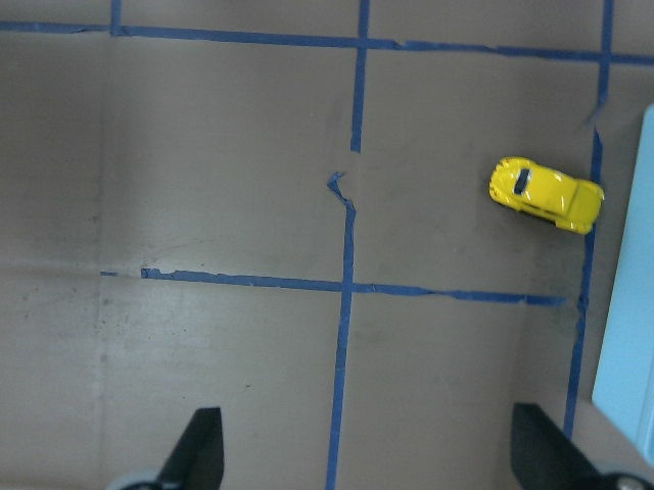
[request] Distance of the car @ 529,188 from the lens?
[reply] approximately 43.5 centimeters
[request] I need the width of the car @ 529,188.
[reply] approximately 4.5 centimeters
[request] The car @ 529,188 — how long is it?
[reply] approximately 10.4 centimeters
